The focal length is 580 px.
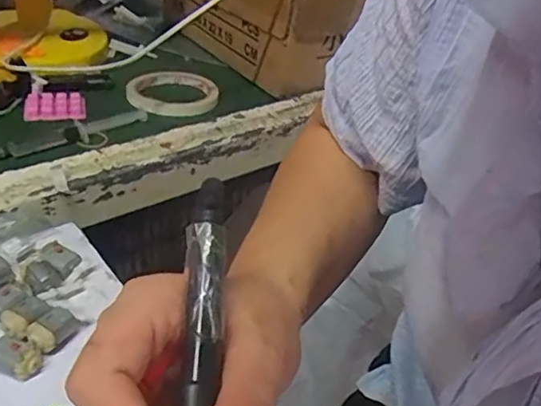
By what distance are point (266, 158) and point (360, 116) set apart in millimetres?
254

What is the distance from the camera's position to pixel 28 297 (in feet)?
1.200

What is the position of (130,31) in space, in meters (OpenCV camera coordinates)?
(-0.196, -0.239, 0.818)

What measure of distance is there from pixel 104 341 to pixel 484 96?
180mm

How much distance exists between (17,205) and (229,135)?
8.20 inches

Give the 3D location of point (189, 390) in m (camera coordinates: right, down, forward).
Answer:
(-0.028, 0.065, 0.200)

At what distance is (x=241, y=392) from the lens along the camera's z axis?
0.636 feet

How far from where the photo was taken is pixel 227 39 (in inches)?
28.42

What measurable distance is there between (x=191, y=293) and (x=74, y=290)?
0.661 feet

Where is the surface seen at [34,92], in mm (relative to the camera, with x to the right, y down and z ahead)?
(-244, -115, 601)

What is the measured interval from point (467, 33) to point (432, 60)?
0.018 meters

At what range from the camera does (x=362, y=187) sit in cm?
38.8

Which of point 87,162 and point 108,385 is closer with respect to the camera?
point 108,385

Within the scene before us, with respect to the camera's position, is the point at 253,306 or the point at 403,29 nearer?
the point at 253,306

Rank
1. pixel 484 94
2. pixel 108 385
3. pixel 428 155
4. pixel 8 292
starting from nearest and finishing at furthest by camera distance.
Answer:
pixel 108 385
pixel 484 94
pixel 428 155
pixel 8 292

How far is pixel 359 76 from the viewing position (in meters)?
0.358

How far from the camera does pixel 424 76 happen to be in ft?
0.887

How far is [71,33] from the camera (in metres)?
0.719

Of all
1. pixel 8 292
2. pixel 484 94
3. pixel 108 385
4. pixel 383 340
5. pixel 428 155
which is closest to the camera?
pixel 108 385

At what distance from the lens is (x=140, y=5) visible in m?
0.853

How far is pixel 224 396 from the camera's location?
0.630 ft

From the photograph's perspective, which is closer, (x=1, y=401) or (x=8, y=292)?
(x=1, y=401)

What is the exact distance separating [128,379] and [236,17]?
1.856 feet
